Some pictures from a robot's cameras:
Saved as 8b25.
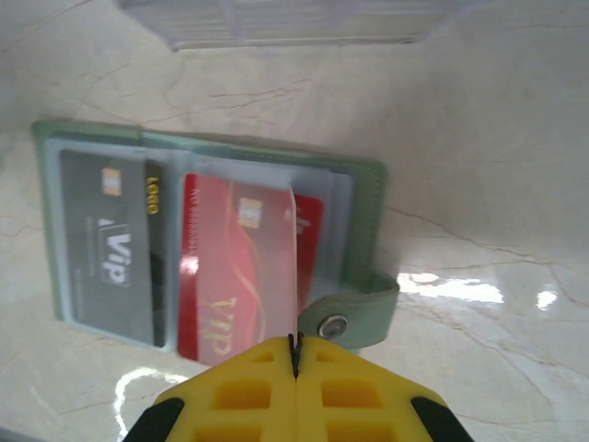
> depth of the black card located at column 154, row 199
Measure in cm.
14.9
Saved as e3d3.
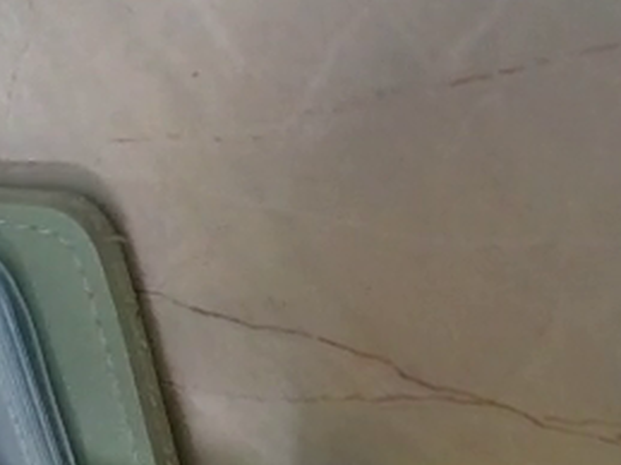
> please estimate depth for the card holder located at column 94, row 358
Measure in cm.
8.9
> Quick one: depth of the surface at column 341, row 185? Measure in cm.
7.3
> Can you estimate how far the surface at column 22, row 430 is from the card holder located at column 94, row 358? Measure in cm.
1.3
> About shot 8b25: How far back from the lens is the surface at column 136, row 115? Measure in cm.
15.1
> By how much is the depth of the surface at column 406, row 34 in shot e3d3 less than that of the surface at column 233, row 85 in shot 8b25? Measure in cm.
7.1
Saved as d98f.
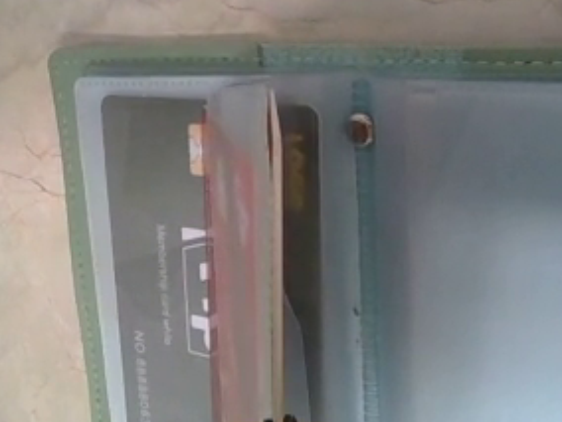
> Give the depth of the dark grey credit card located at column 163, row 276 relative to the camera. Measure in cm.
18.6
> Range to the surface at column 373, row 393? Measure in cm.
16.4
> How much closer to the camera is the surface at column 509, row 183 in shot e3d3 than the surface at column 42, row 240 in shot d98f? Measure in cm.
14.5
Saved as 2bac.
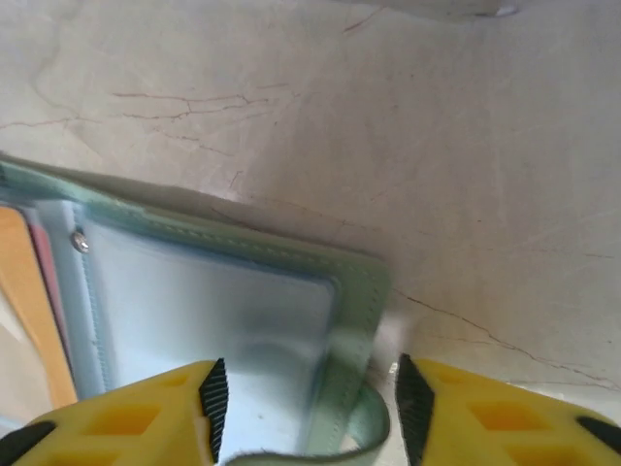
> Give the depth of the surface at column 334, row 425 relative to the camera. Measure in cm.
11.0
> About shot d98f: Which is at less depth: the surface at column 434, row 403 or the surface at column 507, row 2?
surface at column 507, row 2
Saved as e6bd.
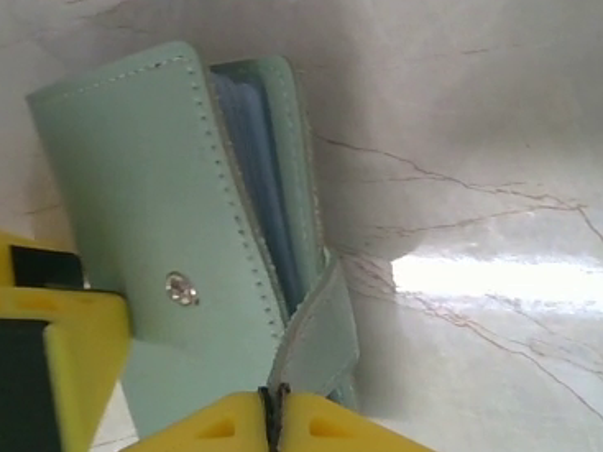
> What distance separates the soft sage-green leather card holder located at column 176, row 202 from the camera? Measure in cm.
14.0
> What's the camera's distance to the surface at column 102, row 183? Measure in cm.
15.1
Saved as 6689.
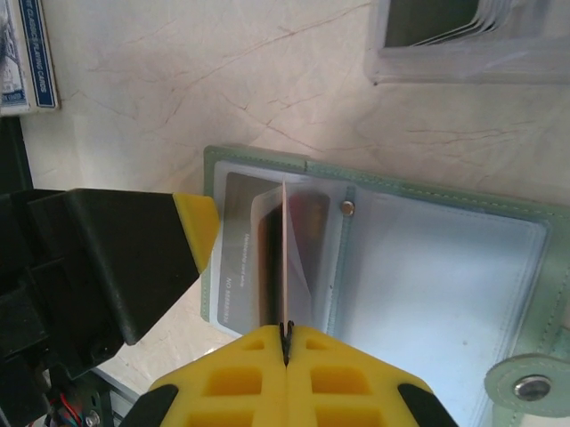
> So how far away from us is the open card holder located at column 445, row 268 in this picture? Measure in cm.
13.4
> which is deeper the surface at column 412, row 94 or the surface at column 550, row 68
surface at column 412, row 94
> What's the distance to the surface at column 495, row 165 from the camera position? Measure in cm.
11.9
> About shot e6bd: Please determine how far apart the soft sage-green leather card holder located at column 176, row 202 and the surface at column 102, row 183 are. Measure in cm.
2.4
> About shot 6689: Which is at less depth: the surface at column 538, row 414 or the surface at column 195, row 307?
surface at column 538, row 414
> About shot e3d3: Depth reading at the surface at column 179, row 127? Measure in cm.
7.8
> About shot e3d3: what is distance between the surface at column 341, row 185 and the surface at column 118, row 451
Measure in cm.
3.9
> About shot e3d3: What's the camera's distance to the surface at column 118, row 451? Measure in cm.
9.3
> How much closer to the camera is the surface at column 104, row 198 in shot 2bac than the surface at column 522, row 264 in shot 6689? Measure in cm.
2.7
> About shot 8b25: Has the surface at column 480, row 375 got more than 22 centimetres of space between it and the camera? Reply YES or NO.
NO.
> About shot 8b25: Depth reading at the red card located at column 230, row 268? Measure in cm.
14.1
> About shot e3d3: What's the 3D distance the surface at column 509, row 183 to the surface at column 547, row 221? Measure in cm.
0.4
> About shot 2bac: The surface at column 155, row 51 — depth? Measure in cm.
7.5
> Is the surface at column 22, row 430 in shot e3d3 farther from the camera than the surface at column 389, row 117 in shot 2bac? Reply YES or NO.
YES.
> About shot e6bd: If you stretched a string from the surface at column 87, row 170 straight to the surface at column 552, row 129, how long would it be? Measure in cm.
10.4
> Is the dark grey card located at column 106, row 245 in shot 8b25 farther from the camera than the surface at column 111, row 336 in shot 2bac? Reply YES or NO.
YES.
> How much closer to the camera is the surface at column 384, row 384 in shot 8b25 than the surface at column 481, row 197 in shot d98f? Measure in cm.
7.4
